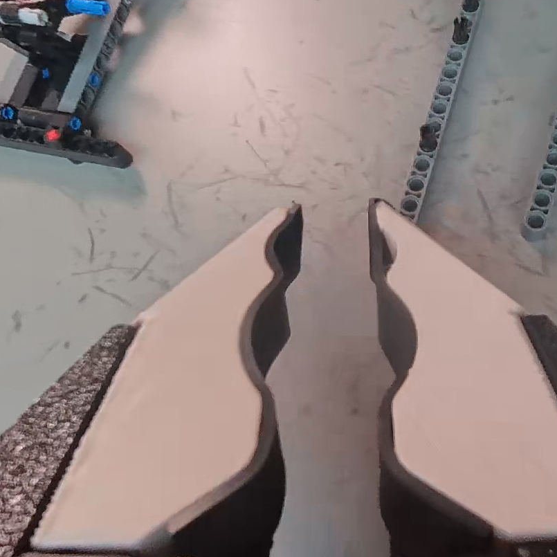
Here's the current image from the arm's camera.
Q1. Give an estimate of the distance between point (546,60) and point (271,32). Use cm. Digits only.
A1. 11.2

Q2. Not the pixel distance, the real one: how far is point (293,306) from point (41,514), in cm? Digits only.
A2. 12.0

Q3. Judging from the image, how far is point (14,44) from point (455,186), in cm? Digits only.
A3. 18.1

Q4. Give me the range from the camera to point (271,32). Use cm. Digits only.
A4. 23.5

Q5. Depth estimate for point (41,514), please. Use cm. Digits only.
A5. 7.0

